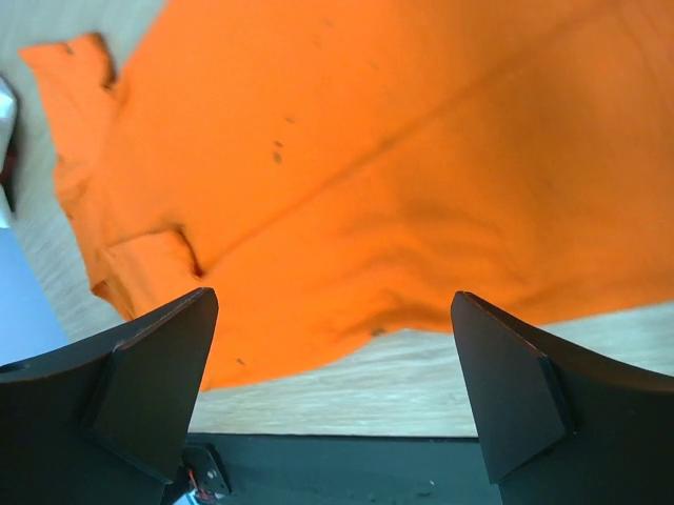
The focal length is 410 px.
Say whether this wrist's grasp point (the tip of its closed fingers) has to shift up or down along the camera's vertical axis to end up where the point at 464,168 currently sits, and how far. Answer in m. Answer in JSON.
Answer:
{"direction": "up", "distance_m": 0.063}

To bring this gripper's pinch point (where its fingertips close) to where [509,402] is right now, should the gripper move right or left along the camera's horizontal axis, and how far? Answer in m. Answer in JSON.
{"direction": "right", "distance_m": 0.045}

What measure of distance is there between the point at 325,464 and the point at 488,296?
9.64 inches

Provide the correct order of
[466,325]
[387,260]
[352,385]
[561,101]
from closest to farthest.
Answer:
[466,325], [561,101], [387,260], [352,385]

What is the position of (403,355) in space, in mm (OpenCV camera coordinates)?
(46, 73, 291)

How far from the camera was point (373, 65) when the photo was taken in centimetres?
23.2

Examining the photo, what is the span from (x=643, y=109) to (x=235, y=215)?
0.894 feet

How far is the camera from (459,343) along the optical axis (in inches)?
5.56

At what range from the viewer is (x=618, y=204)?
187 millimetres

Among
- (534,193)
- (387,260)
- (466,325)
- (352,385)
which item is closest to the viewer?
(466,325)

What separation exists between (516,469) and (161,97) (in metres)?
0.366

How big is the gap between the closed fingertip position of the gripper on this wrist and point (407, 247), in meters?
0.119

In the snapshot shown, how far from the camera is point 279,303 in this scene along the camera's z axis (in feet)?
1.125

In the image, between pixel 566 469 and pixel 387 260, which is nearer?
pixel 566 469

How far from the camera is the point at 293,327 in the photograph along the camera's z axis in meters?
0.343

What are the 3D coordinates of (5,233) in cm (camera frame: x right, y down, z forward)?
(-60.2, -3.4, 73.7)

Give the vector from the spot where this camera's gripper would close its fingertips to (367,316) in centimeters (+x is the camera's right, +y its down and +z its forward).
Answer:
(2.3, 2.8, 14.4)

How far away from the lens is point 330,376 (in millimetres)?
342

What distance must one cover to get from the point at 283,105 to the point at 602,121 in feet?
0.611

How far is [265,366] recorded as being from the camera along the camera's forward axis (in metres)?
0.385

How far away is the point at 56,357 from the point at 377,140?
20.2 centimetres

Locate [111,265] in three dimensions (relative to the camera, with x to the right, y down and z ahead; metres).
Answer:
(-0.275, 0.016, 0.495)

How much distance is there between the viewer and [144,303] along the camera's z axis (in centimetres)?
47.9

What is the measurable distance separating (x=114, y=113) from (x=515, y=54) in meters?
0.366

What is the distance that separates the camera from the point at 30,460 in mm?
64

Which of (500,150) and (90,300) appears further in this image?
(90,300)

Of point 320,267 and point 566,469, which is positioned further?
point 320,267
